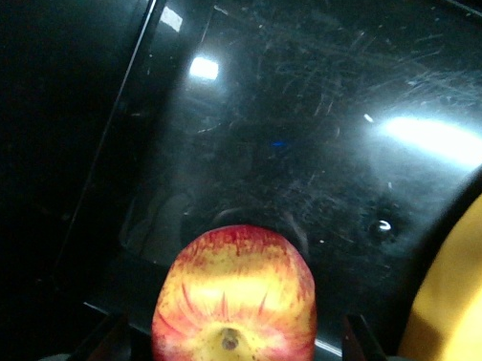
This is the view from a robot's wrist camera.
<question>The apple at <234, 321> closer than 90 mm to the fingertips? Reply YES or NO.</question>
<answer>YES</answer>
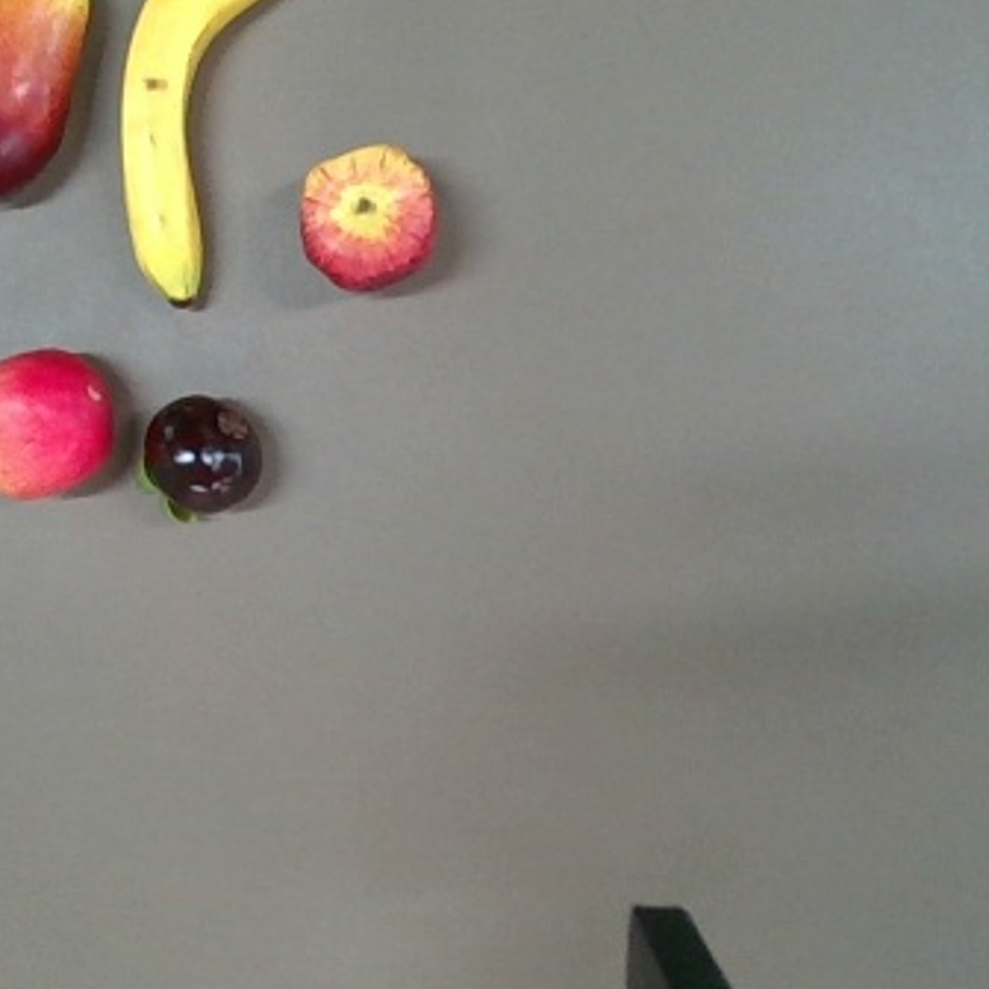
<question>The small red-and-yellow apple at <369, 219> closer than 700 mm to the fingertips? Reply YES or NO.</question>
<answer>YES</answer>
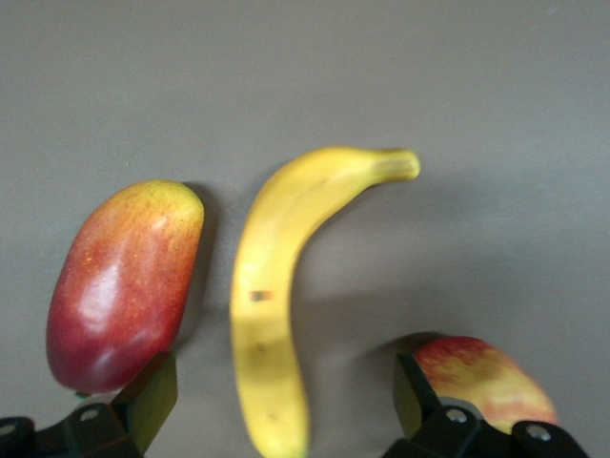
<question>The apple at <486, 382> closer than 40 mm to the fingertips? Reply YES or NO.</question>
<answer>NO</answer>
